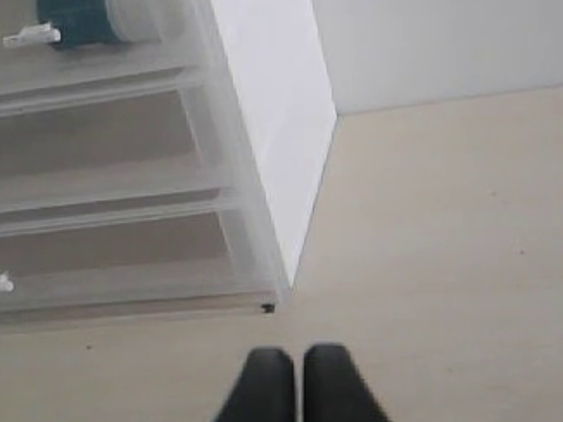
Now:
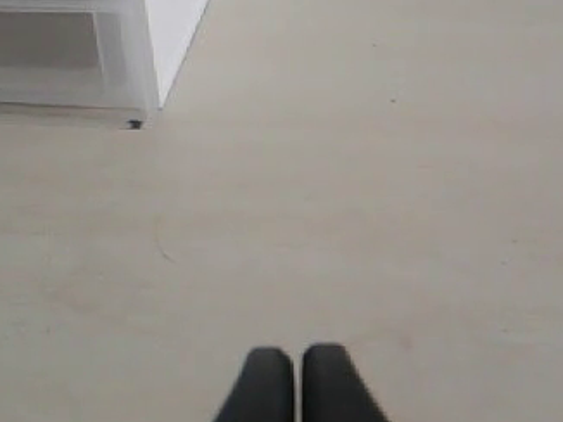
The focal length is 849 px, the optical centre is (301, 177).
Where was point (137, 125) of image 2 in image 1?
[270, 309]
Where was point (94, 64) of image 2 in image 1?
[223, 256]
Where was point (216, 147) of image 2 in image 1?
[349, 324]
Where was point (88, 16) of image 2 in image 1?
[214, 214]
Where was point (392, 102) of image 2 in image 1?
[520, 254]
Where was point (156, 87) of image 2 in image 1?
[283, 267]
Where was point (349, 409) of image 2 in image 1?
on the gripper
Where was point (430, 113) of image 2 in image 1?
[562, 261]
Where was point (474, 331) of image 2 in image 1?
out of view
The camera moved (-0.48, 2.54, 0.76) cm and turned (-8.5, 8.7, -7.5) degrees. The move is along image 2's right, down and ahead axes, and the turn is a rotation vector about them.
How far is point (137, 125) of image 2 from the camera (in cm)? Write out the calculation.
Match in image 1: (270, 309)
Lens distortion: small
With the camera's turn undone = (270, 309) rotated by (8.5, -8.7, 7.5) degrees = (131, 170)
Disparity in y = 170 - 125 = 45 px
Pixels from centre = 170 - 177 = -7 px
Depth = (focal length · move down - pixels from centre · move ahead) / disparity = (849 · 2.54 - (-7) · 0.76) / 45 = (2156.46 - (-5.32)) / 45 = 2161.78 / 45 = 48.0 cm
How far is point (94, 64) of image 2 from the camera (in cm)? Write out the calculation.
Match in image 1: (223, 256)
Lens distortion: small
With the camera's turn undone = (223, 256) rotated by (8.5, -8.7, 7.5) degrees = (89, 111)
Disparity in y = 111 - 64 = 47 px
Pixels from centre = 111 - 177 = -66 px
Depth = (focal length · move down - pixels from centre · move ahead) / disparity = (849 · 2.54 - (-66) · 0.76) / 47 = (2156.46 - (-50.16)) / 47 = 2206.62 / 47 = 46.9 cm
